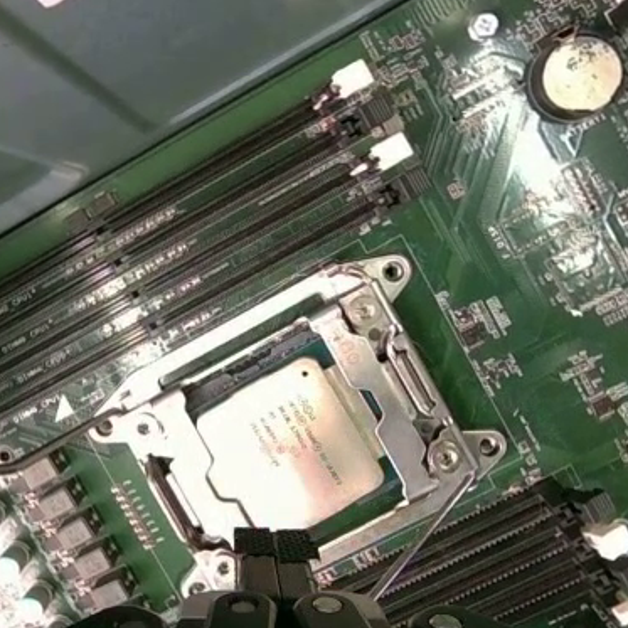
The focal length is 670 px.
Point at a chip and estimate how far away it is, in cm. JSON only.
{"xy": [290, 441], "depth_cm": 18.3}
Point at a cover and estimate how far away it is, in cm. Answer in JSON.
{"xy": [408, 374], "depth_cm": 18.0}
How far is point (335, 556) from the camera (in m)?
0.19
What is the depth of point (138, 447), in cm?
19.1
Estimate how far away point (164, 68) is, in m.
0.14
